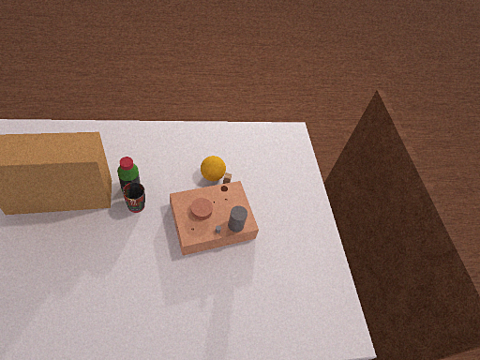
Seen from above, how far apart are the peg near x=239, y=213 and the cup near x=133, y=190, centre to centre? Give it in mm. Approx. 248 millimeters.
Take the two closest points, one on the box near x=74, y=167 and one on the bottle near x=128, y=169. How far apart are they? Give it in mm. Approx. 24 millimeters.
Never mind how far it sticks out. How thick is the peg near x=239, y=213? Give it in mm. Approx. 38 millimeters.
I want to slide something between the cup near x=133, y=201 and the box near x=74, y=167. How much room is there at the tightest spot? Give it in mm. Approx. 35 millimeters.
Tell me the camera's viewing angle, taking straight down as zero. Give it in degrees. Approx. 36 degrees.
